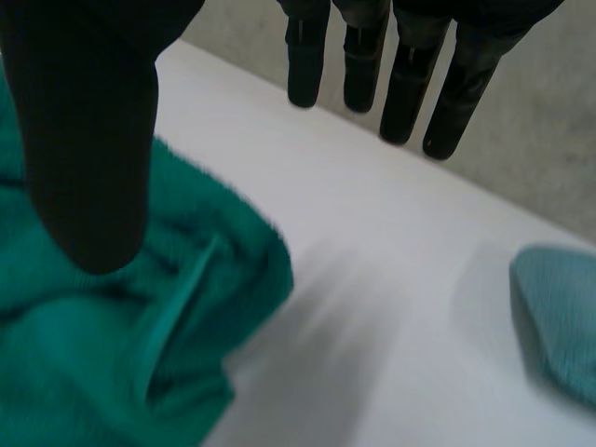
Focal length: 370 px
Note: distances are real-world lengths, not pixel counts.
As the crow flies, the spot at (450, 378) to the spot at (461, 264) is 160 mm.
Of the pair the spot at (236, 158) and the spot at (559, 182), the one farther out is the spot at (559, 182).
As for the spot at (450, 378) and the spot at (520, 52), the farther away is the spot at (520, 52).
